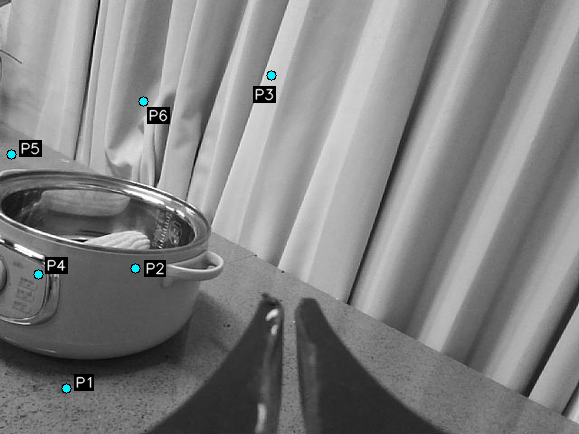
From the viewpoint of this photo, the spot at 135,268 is 42.2 centimetres away.
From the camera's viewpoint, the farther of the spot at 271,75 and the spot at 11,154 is the spot at 11,154.
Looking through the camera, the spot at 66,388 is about 41.5 centimetres away.
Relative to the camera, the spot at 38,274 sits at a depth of 39.9 centimetres.
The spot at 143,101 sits 104.8 centimetres from the camera.
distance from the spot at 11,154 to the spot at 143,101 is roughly 32.0 centimetres
